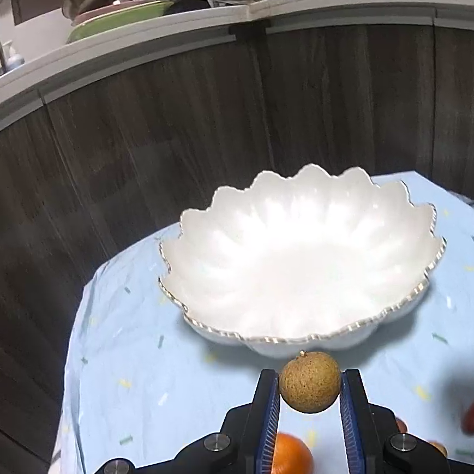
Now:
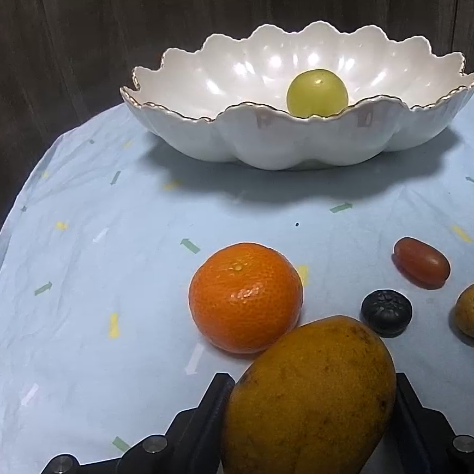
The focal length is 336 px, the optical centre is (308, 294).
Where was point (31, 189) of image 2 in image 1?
[83, 336]
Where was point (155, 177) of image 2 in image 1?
[194, 347]
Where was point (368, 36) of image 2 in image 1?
[354, 179]
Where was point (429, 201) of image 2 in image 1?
[400, 365]
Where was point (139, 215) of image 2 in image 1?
[190, 384]
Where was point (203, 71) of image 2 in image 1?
[216, 229]
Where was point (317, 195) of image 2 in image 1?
hidden
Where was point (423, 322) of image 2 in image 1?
hidden
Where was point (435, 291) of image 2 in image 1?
hidden
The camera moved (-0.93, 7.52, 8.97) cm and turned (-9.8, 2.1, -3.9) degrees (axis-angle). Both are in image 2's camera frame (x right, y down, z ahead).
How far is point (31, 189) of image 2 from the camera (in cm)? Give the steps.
Match in image 1: (83, 336)
Lens distortion: too large to triangulate
Estimated depth ~ 22.7 cm
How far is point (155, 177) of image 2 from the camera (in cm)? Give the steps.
Match in image 1: (194, 347)
Lens distortion: too large to triangulate
Estimated depth ~ 22.1 cm
